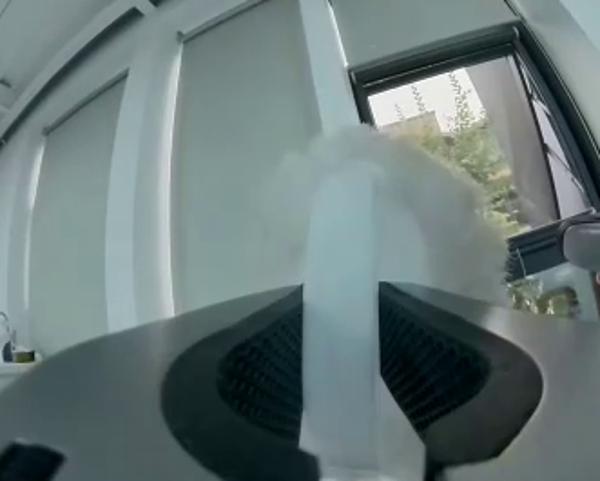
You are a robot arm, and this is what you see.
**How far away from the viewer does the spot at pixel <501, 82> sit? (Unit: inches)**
33.9 inches.

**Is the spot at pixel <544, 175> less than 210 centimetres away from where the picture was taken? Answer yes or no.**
Yes.

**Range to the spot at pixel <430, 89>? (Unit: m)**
1.052 metres.

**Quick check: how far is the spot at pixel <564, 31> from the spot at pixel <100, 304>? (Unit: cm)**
218.7 centimetres.

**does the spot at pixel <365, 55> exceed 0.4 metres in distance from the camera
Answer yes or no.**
Yes.

